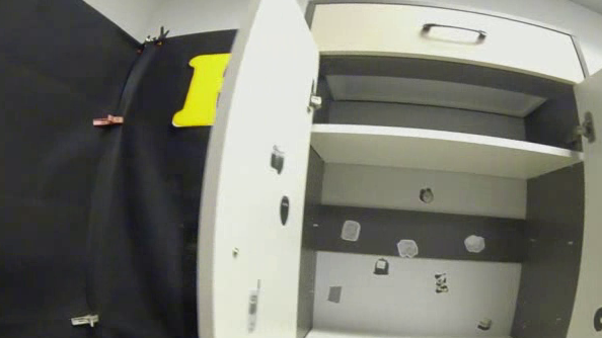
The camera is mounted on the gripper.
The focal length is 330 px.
Q: Estimate the distance from the camera to the closed drawer located at (453,33).
A: approximately 0.494 m
Q: What's the depth to the spot at (422,143)?
A: approximately 0.514 m
Q: Is it the case that the spot at (357,204) is closer to the camera than the spot at (599,149)?
A: nope
